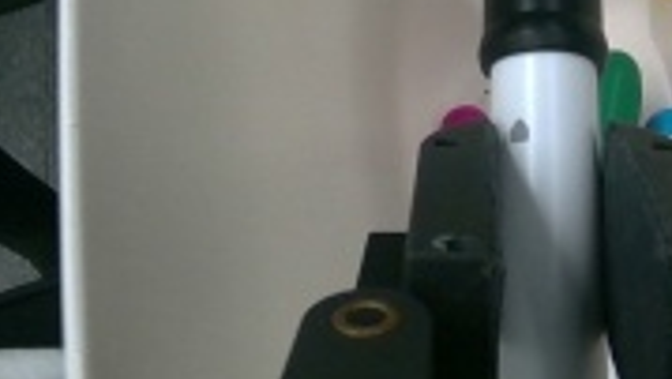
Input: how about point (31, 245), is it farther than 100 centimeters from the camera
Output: no
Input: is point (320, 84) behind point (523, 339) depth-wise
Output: yes
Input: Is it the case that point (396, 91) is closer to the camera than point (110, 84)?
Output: no
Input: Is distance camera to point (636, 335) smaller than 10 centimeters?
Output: yes
